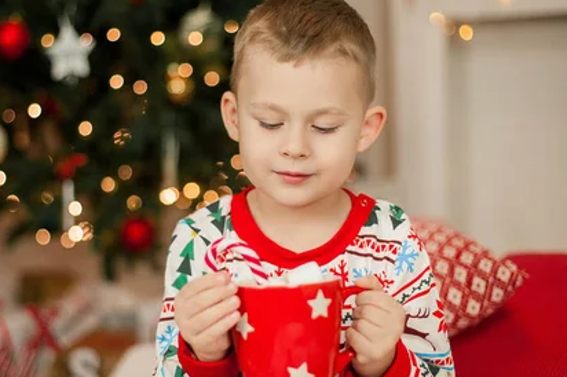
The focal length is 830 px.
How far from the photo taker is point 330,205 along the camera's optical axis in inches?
46.1

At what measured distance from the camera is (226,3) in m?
2.31

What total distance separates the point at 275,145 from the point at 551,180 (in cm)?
175

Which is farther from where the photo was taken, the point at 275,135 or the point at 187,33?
the point at 187,33

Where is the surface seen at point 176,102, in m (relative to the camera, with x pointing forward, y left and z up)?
(2.32, 0.30, 0.24)

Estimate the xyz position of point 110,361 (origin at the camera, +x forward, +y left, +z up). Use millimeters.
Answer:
(2279, 476, -476)

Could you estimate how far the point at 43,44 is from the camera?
2.31 meters

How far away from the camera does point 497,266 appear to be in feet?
4.59

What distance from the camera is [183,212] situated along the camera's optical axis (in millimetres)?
2807

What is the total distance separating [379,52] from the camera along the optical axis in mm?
2955

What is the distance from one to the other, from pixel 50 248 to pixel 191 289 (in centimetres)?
215

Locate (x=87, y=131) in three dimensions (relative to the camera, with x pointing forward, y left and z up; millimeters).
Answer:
(2330, 555, 162)

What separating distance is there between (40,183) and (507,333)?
144 centimetres

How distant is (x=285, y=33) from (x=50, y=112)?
157 cm

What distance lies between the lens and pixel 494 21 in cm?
261

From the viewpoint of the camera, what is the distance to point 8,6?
229 centimetres

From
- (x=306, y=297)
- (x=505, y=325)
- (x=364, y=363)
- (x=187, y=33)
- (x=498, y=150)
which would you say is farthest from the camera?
(x=498, y=150)

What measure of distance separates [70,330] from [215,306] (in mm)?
1676

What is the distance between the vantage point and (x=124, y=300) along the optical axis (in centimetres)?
262

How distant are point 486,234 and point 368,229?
5.51 ft

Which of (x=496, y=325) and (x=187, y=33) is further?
(x=187, y=33)

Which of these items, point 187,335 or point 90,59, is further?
point 90,59

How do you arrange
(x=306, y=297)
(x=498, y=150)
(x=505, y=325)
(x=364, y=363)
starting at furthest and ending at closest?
(x=498, y=150), (x=505, y=325), (x=364, y=363), (x=306, y=297)
